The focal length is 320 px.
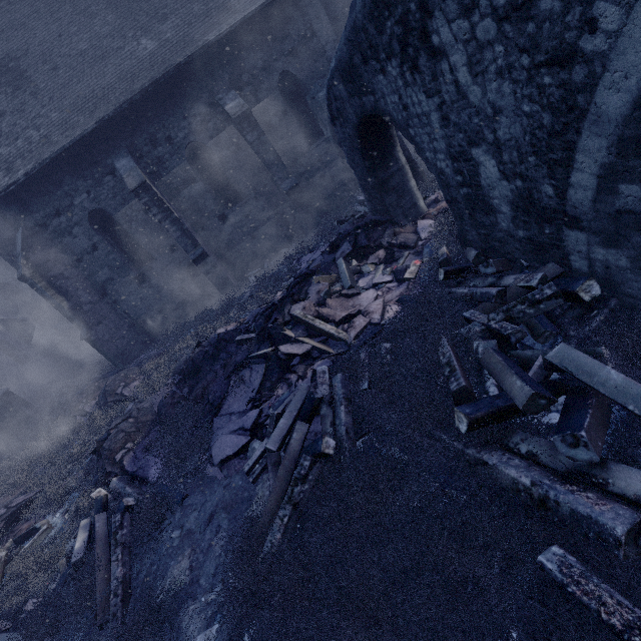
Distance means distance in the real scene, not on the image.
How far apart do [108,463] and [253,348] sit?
3.78 m

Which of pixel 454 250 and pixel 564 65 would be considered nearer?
pixel 564 65

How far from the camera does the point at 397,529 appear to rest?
2.91 metres

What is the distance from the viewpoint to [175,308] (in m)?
13.7

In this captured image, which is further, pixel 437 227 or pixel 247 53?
pixel 247 53

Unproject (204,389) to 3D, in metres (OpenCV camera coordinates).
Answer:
(-2.55, 1.51, 7.07)

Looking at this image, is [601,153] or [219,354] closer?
[601,153]

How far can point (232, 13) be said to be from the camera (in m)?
10.8

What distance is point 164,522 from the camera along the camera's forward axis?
5.18m

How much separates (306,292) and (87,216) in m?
9.77

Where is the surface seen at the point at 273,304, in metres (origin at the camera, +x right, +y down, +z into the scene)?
(-1.12, -0.37, 7.71)

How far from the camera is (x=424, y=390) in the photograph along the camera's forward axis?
3.85 meters

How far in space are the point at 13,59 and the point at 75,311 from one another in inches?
362

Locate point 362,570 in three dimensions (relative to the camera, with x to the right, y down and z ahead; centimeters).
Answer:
(36, 214, 274)

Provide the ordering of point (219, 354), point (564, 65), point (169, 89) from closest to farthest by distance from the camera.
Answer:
point (564, 65)
point (219, 354)
point (169, 89)

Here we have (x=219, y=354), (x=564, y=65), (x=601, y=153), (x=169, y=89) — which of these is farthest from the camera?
(x=169, y=89)

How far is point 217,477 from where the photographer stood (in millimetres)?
5227

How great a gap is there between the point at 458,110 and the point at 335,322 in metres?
3.91

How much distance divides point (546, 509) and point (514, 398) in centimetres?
90

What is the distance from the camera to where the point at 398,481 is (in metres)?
3.42

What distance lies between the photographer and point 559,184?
3178 mm

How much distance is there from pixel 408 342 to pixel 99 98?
524 inches

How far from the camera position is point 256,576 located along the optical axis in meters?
3.44
